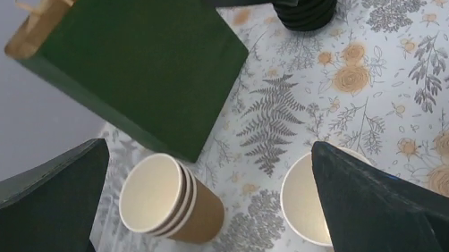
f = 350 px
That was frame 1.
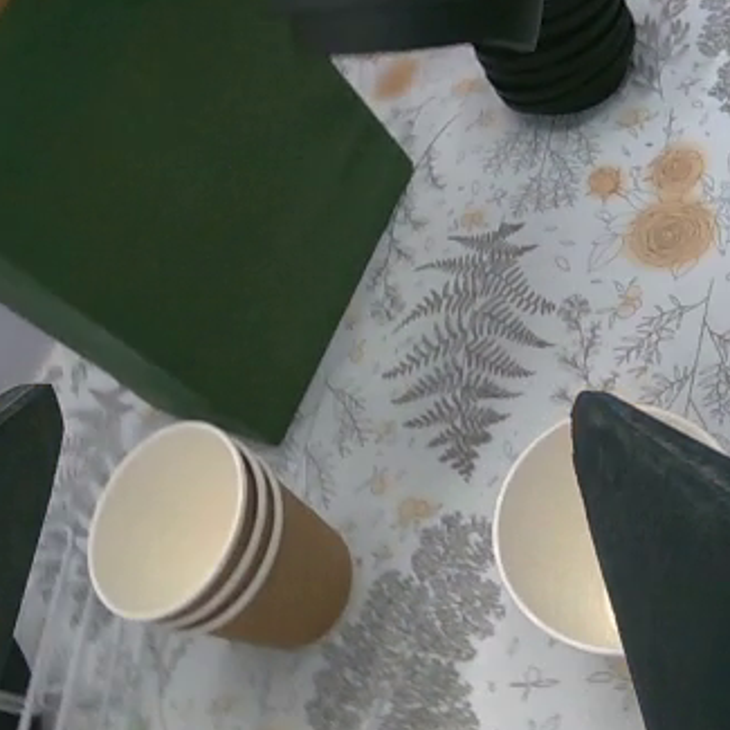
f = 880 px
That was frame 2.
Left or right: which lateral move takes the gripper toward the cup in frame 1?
right
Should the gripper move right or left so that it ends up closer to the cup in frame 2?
right
